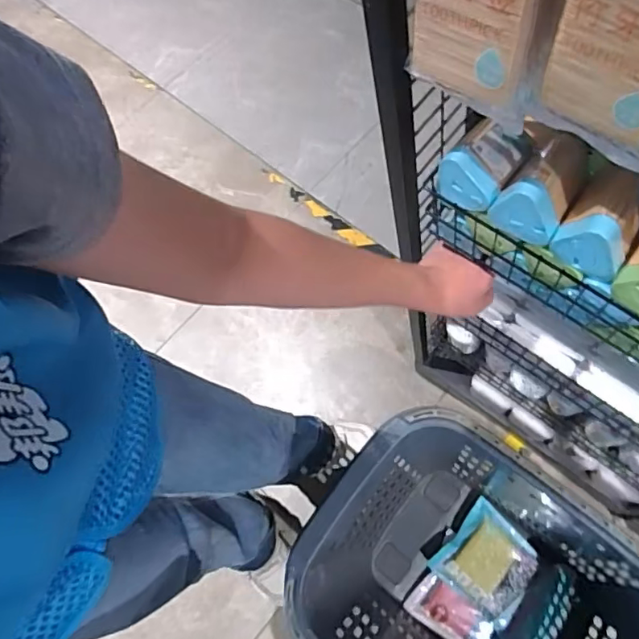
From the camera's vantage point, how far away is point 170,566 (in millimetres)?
725

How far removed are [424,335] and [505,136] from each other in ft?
2.285

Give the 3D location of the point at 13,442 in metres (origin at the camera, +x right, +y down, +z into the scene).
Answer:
(-0.116, 0.046, 0.232)

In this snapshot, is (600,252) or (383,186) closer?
(600,252)

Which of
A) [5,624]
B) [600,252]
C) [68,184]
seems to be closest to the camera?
[68,184]

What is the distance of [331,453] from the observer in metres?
1.125

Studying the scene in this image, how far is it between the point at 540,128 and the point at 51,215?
0.380 m

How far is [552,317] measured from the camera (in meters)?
0.580

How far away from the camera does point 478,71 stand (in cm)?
28.4

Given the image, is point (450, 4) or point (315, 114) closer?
point (450, 4)

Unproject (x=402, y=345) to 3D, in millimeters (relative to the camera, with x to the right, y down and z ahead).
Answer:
(208, 60, 1256)

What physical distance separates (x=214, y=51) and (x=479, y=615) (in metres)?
1.766

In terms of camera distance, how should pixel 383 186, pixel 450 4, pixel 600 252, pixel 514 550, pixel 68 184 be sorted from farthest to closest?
pixel 383 186, pixel 514 550, pixel 600 252, pixel 450 4, pixel 68 184

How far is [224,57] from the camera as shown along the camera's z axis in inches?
69.36

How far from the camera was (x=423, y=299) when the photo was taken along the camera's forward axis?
45.8cm

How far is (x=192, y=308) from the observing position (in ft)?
4.666

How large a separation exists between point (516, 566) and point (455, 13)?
98.8cm

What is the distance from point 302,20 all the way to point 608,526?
5.516 ft

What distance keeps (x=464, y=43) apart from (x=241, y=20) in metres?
1.848

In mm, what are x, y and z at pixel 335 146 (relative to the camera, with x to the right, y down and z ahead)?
(55, -490, 1470)

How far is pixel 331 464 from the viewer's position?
1134 mm

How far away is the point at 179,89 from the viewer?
173.8 cm

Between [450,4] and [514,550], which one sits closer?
[450,4]
